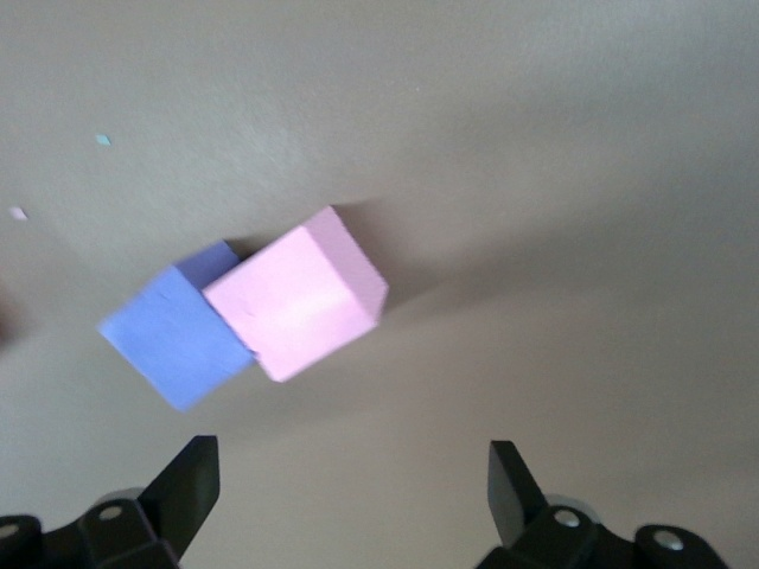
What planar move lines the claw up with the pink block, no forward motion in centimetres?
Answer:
2.8 left, 5.4 up
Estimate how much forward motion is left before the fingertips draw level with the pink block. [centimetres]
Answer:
6.1
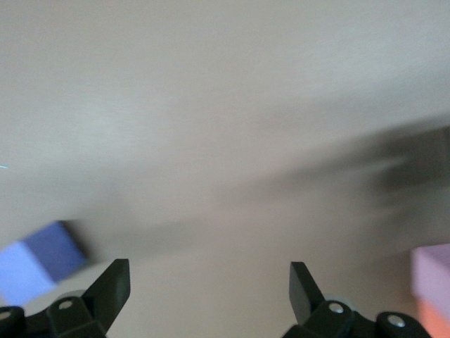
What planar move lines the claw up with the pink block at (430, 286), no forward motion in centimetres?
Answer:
25.4 right, 8.9 down
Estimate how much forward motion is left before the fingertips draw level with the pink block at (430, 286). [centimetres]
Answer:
15.3
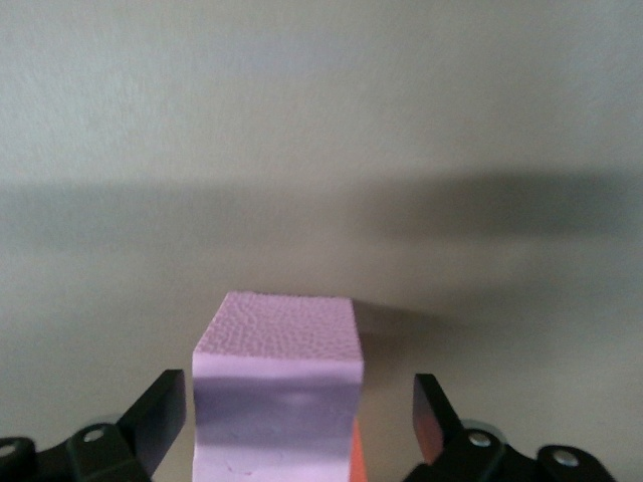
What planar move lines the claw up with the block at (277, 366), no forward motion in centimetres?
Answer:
0.5 left, 2.7 up
